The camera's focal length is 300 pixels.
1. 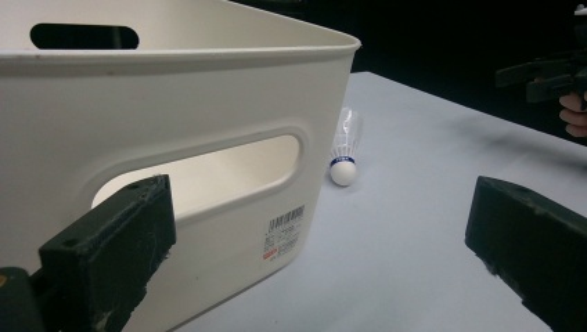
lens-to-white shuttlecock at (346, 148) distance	31 cm
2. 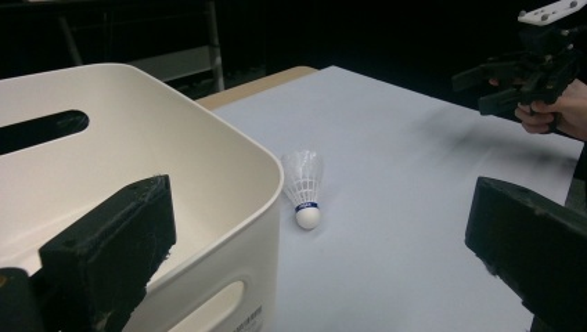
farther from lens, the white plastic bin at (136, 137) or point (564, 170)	Point (564, 170)
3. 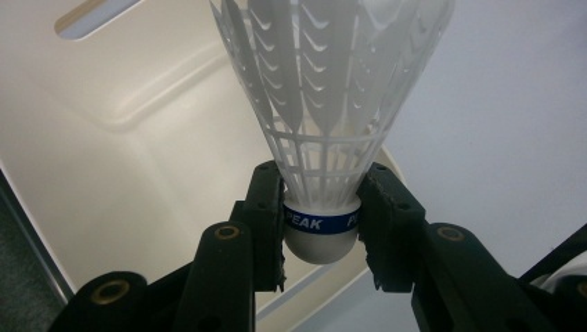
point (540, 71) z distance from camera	31 cm
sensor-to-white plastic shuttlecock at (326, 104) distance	6 cm
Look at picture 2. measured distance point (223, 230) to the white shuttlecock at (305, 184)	10 cm
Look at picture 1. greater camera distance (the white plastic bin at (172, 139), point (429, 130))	Point (429, 130)
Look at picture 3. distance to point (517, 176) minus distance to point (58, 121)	4 cm
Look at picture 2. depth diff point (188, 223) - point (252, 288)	15 cm
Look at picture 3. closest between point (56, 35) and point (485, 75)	Point (56, 35)
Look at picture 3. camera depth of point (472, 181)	30 cm
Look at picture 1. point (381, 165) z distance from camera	35 cm
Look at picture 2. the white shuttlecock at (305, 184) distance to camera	32 cm
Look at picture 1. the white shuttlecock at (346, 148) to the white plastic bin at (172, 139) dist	23 cm
